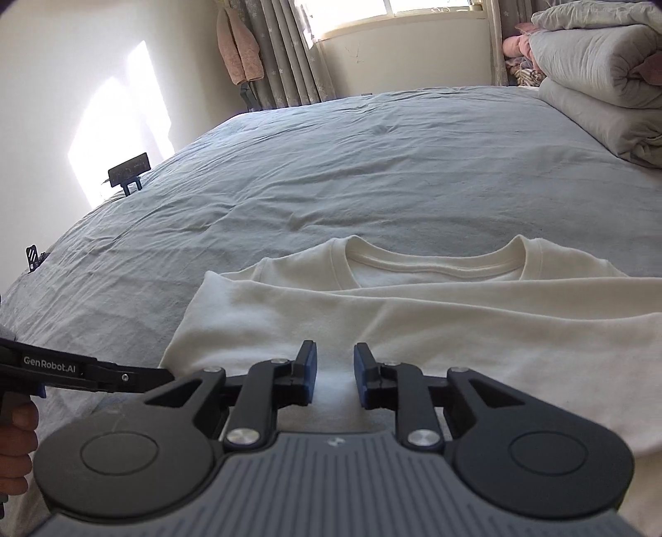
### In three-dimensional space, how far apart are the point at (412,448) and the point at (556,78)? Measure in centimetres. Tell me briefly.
As the crow flies, the point at (412,448) to the point at (556,78) is 85.0 centimetres.

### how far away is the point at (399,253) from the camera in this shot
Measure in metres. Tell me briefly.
The camera sees the point at (399,253) at a depth of 0.243 metres.

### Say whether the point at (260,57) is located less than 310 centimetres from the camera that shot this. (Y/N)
Y

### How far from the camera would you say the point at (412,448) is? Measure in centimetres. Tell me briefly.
The estimated depth of the point at (412,448) from the camera is 5.3 centimetres.

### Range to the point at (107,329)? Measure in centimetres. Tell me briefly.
The point at (107,329) lies at roughly 26.6 centimetres from the camera.

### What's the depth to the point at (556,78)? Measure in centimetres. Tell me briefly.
The z-distance from the camera to the point at (556,78) is 48.2 centimetres.

